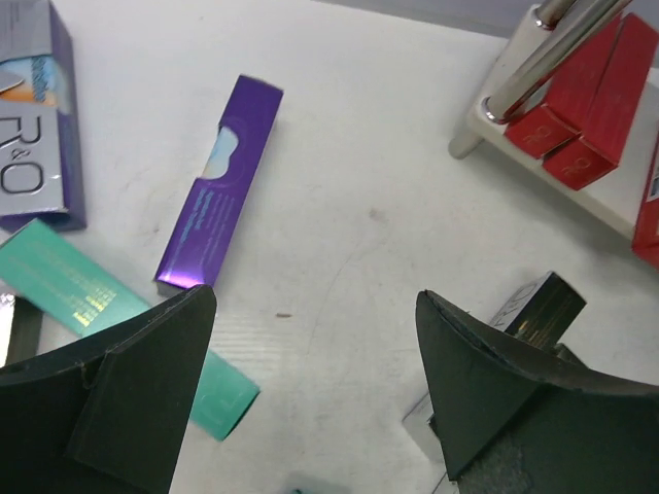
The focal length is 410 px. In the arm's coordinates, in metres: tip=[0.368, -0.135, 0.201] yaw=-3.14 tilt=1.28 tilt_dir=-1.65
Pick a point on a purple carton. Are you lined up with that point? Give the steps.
Purple carton: at (193, 257)
Spot straight below the gripper: (261, 357)
Error right in the image ≈ -0.056 m
Error up in the image ≈ 0.059 m
Image right, in the arm's axes = (cos(yaw), sin(yaw)) = (cos(-3.14), sin(-3.14)) = (-1.000, -0.002)
Image up, in the arm's axes = (-sin(yaw), cos(yaw)) = (0.002, -1.000)
Move = error right × image right + error up × image up = -0.056 × (-1.000, -0.002) + 0.059 × (0.002, -1.000) = (0.056, -0.059) m
Goal = tip + move = (0.368, -0.135) + (0.056, -0.059) = (0.424, -0.194) m
Distance to move = √(0.056² + (-0.059)²) = 0.081 m
Lined up (within 0.02 m)? 0.081 ≥ 0.02, so no
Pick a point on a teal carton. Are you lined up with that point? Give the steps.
Teal carton: at (51, 273)
Spot straight below the gripper: (261, 357)
Error right in the image ≈ -0.140 m
Error up in the image ≈ 0.039 m
Image right, in the arm's axes = (cos(yaw), sin(yaw)) = (cos(-3.14), sin(-3.14)) = (-1.000, -0.002)
Image up, in the arm's axes = (-sin(yaw), cos(yaw)) = (0.002, -1.000)
Move = error right × image right + error up × image up = -0.140 × (-1.000, -0.002) + 0.039 × (0.002, -1.000) = (0.140, -0.039) m
Goal = tip + move = (0.368, -0.135) + (0.140, -0.039) = (0.508, -0.174) m
Distance to move = √(0.140² + (-0.039)²) = 0.145 m
Lined up (within 0.02 m)? 0.145 ≥ 0.02, so no
